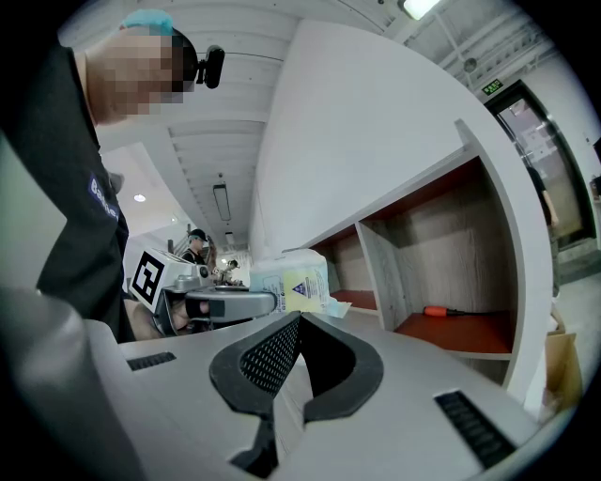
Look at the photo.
camera proximity the spot at pixel <226, 232> vs the spot at pixel <210, 157>: the spot at pixel <210, 157>
the spot at pixel <270, 155> camera distance: 1304 mm
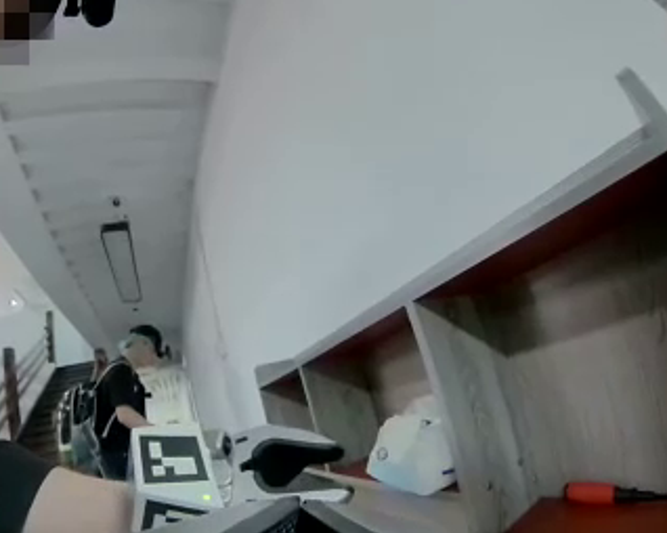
camera proximity the spot at pixel <154, 223> vs the spot at pixel <347, 458>: the spot at pixel <347, 458>
the spot at pixel <479, 254> camera distance: 259 mm
